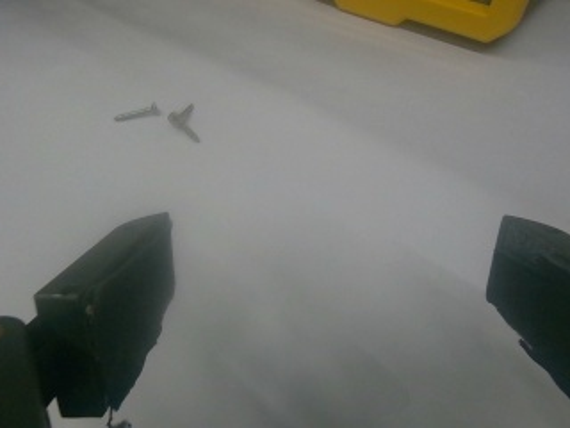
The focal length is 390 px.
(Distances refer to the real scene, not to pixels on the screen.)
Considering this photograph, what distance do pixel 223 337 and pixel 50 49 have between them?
0.26 metres

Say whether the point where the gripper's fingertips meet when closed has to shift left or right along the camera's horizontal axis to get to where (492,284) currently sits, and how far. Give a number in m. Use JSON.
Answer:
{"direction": "right", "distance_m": 0.037}

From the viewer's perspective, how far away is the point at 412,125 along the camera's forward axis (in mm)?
207

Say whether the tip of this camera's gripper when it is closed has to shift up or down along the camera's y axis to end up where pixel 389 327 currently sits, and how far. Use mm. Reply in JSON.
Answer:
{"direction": "down", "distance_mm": 34}

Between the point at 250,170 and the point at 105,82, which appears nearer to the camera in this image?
the point at 250,170

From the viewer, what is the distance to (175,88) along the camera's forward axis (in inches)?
9.35

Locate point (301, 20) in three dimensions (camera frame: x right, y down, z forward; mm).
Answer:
(13, -147, 293)

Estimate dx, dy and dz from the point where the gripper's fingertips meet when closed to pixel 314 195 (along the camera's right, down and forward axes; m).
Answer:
(0.003, -0.015, 0.065)

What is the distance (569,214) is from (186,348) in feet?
0.55

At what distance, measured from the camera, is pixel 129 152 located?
20.1 cm

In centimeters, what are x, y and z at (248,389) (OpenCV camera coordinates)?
(-1.2, 5.7, 12.6)

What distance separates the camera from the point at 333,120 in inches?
8.36

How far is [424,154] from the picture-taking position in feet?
0.63

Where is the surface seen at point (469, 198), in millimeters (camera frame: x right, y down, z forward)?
(83, -7, 173)

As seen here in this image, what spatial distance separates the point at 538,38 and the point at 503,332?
23.6 cm

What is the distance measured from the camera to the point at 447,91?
227mm

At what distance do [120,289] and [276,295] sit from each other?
0.278 ft

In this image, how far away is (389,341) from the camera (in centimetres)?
13.4

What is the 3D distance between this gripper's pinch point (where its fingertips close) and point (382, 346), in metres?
0.05

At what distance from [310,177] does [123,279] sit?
0.13 meters

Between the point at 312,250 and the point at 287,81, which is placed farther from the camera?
the point at 287,81

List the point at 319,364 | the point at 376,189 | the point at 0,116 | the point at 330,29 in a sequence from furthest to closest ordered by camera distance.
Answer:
the point at 330,29, the point at 0,116, the point at 376,189, the point at 319,364

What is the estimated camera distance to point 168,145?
0.20 meters

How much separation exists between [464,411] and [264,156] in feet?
0.45

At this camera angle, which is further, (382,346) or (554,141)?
(554,141)

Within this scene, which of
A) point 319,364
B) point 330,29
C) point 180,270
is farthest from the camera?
point 330,29

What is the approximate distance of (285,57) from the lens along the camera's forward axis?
10.13 inches
